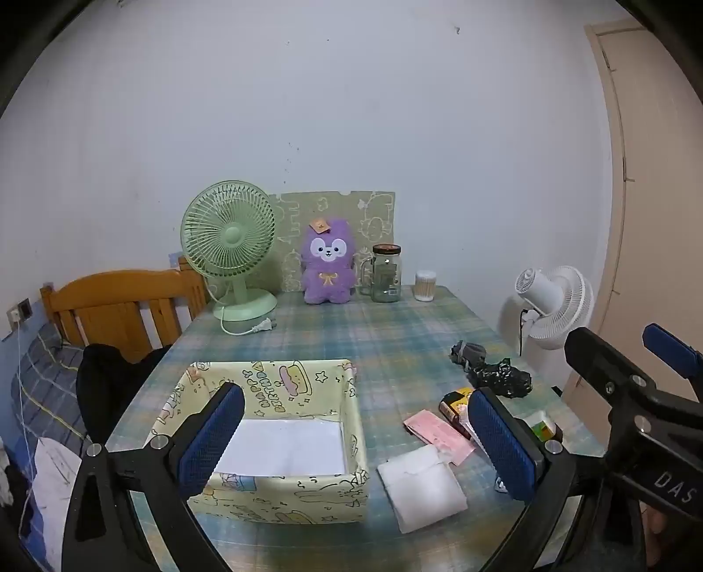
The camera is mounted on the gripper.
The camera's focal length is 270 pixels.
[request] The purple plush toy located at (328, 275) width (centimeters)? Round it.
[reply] 13 centimeters
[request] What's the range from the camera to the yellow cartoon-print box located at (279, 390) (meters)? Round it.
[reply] 0.30 meters
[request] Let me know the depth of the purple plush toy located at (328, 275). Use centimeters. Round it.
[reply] 66 centimeters
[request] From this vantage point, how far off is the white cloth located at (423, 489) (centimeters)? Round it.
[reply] 22 centimeters
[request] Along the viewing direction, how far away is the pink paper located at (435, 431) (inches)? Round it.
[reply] 12 inches
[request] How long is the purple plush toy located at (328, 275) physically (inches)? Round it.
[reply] 7 inches
